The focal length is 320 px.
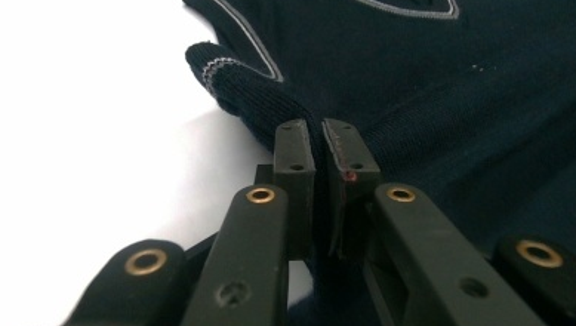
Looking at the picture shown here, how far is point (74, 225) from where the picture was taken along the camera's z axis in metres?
0.156

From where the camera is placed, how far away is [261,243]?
0.063m

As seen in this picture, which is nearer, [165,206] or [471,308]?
[471,308]

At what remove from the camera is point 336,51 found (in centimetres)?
23.8

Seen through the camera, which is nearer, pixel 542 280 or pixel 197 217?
pixel 542 280

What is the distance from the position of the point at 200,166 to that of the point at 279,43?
117 mm

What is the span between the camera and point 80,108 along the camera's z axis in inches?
7.83

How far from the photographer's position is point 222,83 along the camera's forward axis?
0.134m

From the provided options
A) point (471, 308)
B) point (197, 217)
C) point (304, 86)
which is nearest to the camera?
point (471, 308)

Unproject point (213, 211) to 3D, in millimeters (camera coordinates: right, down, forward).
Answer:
(-38, 25, 165)

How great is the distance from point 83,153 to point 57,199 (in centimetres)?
2.9

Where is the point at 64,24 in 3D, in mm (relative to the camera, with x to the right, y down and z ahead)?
(-167, -103, 244)

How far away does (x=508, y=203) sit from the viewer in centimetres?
17.7

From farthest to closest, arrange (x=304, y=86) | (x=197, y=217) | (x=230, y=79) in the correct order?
(x=304, y=86), (x=197, y=217), (x=230, y=79)

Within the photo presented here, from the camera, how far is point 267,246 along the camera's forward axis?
6.3 centimetres

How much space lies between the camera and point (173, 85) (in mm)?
217

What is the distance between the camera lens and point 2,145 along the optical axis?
0.590 feet

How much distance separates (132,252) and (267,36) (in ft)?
0.690

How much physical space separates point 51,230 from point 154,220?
47 millimetres

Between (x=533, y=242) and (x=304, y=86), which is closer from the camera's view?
(x=533, y=242)

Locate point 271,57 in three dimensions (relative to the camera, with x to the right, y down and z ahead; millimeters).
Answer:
(-12, -76, 232)

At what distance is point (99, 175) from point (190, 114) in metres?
0.061
